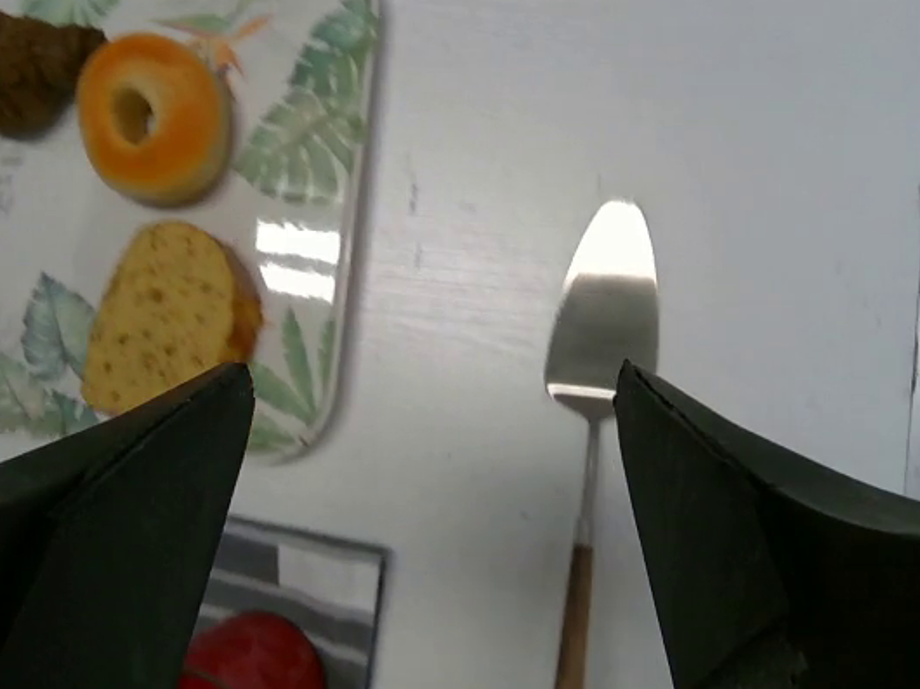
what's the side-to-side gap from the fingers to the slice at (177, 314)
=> Left by 15 centimeters
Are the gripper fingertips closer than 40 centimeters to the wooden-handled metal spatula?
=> Yes
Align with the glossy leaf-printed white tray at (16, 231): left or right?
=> Left
